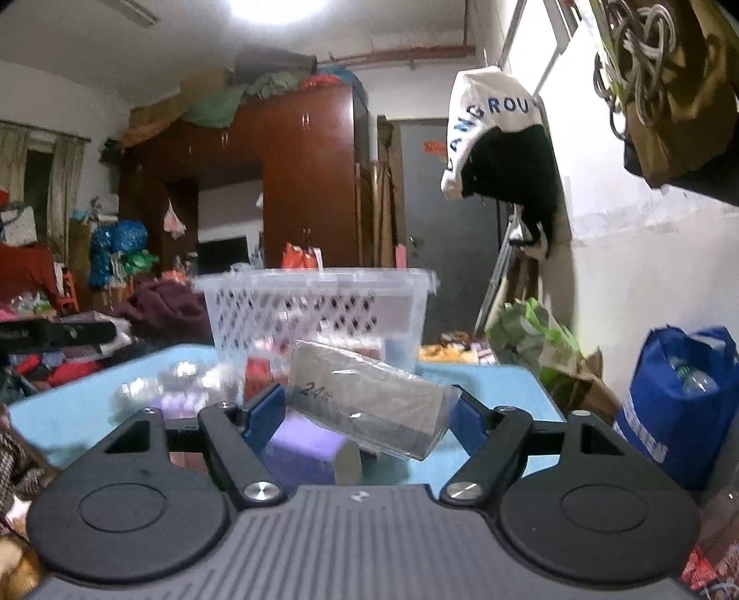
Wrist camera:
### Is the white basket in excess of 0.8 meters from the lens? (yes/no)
No.

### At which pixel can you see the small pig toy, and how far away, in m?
I don't see a small pig toy.

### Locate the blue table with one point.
x=488, y=382

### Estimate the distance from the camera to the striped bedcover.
There isn't a striped bedcover in this view.

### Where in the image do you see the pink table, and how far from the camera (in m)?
I don't see the pink table anywhere in the frame.

